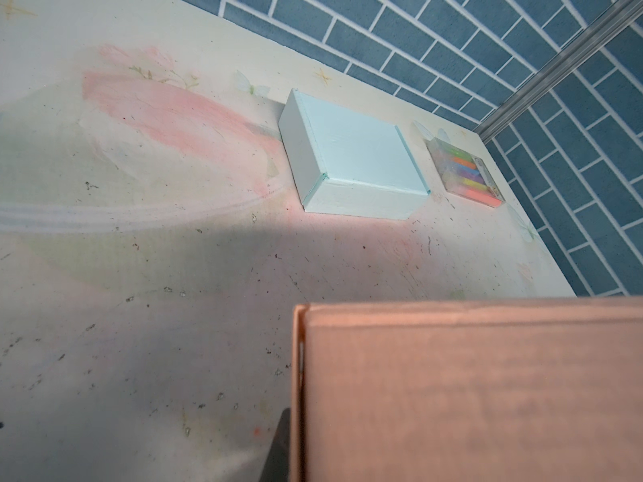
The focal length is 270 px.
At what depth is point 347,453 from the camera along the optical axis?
0.141 feet

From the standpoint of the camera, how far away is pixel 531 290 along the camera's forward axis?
44.7 cm

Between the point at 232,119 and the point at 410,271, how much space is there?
0.789ft

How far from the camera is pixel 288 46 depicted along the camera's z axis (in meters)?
0.448

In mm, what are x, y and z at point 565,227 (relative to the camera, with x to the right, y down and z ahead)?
(509, -22, 613)

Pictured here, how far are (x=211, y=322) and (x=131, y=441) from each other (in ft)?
0.226

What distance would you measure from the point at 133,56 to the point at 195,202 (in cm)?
15.6

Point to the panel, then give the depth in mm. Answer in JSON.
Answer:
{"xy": [489, 388], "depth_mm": 53}

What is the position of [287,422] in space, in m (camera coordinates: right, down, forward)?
(-0.011, 0.054, 0.082)

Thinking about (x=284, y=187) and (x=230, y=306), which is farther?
(x=284, y=187)

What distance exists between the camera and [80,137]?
18.5 cm

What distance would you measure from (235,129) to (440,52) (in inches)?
17.98

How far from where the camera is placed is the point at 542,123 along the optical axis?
66.6cm

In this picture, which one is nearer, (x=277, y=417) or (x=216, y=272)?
(x=277, y=417)

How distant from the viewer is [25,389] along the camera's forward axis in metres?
0.112

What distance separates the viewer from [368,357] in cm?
5.5

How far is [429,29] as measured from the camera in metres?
0.498

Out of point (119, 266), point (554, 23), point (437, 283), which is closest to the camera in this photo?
point (119, 266)
